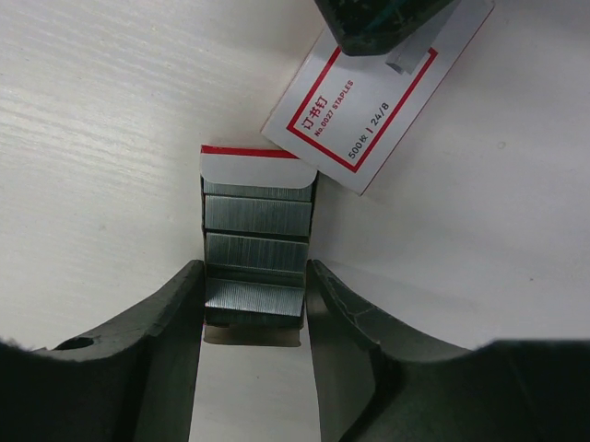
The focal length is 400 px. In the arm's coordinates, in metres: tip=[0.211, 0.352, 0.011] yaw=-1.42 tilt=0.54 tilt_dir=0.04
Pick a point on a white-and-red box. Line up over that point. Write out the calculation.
White-and-red box: at (351, 103)
Spot straight below the gripper: (254, 267)
Error right in the image: about 0.030 m
Error up in the image: about 0.059 m
Image right, in the arm's axes = (cos(yaw), sin(yaw)) = (cos(-1.42), sin(-1.42)) = (0.150, -0.989)
Image up, in the arm's axes = (-sin(yaw), cos(yaw)) = (0.989, 0.150)
Move = error right * image right + error up * image up = 0.030 * (0.150, -0.989) + 0.059 * (0.989, 0.150) = (0.063, -0.021) m
Target = tip + move = (0.211, 0.352) + (0.063, -0.021) = (0.274, 0.331) m
Length of the move = sqrt(0.063^2 + (-0.021)^2) = 0.066 m
Lined up to begin with (within 0.02 m)? 0.066 >= 0.02, so no
